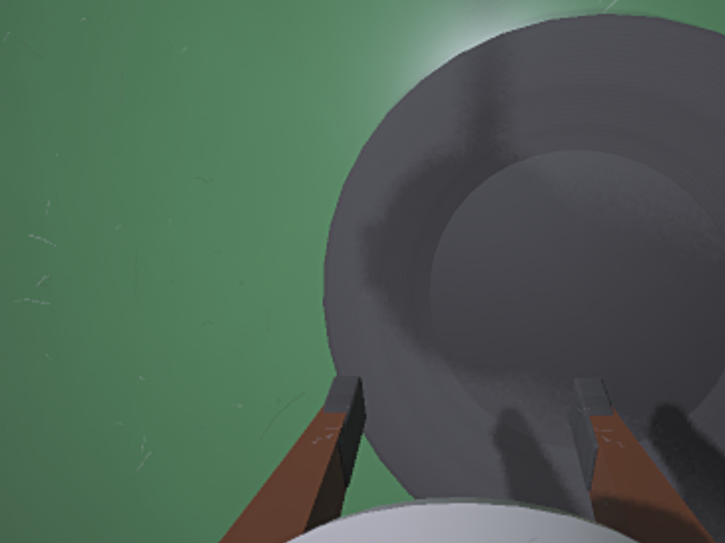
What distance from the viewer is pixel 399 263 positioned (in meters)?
0.231

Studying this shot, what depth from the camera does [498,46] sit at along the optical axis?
18.3cm

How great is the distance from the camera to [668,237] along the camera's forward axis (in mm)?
171

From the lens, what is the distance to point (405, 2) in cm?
22.5

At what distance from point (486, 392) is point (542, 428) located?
29mm

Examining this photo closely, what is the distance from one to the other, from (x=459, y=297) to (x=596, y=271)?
0.064 metres

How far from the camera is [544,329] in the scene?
20.2 centimetres

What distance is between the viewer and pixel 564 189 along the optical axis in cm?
19.1

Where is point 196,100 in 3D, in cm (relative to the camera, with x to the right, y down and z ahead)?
(-9.4, -10.2, 30.1)

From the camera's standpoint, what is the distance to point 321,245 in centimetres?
26.5

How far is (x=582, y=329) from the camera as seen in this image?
0.193 metres

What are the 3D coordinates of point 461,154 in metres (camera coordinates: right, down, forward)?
(0.045, -0.053, 0.209)

